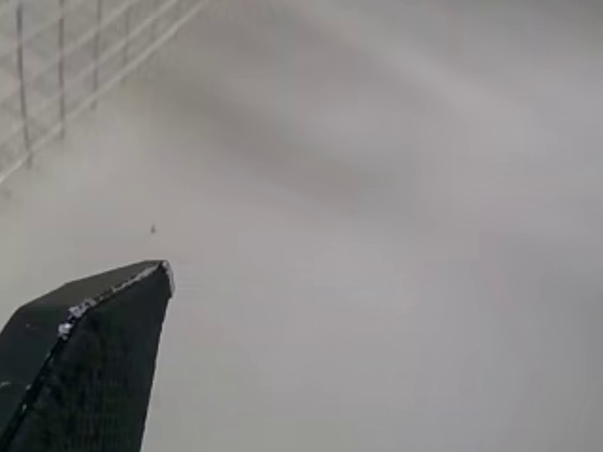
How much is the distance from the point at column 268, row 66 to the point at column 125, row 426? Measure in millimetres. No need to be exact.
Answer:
192 millimeters
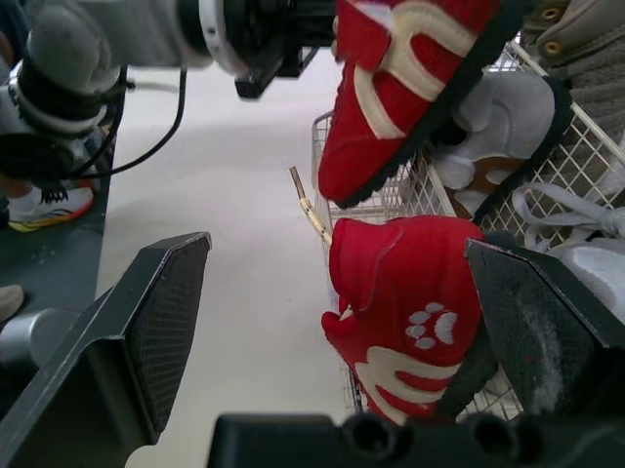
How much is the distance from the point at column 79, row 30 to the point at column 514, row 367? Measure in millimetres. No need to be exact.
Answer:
275 millimeters
